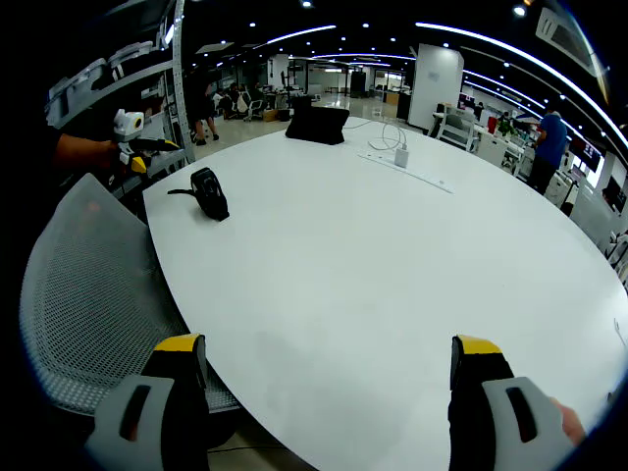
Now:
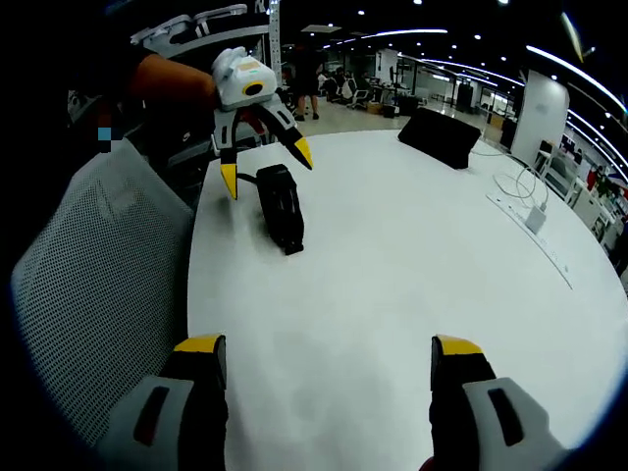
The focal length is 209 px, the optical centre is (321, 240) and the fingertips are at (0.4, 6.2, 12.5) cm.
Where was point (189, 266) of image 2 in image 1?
[160, 262]
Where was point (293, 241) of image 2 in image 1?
[221, 212]
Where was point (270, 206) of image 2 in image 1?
[202, 194]
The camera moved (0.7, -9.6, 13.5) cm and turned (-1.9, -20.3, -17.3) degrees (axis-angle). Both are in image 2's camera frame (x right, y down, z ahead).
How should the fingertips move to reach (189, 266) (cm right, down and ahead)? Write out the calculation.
In image 1: (160, 262)
Lens distortion: too large to triangulate
Depth ≈ 24.6 cm
Right of the camera ≈ -18.3 cm
Down from the camera ≈ 3.6 cm
Offset = (right, down, depth) - fingertips = (-18.3, 3.6, 24.6) - (0.4, 6.2, 12.5) = (-18.7, -2.6, 12.1) cm
Would the fingertips close on that exact spot? no
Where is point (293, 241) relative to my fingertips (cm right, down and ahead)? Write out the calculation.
In image 1: (221, 212)
Lens distortion: too large to triangulate
Depth ≈ 25.3 cm
Right of the camera = (x - centre x) · depth / focal length = (293 - 321) · 25.3 / 209 = -3.4 cm
Down from the camera = (y - centre y) · depth / focal length = (241 - 240) · 25.3 / 209 = 0.1 cm
Offset = (right, down, depth) - fingertips = (-3.4, 0.1, 25.3) - (0.4, 6.2, 12.5) = (-3.8, -6.1, 12.8) cm
Would the fingertips close on that exact spot? no
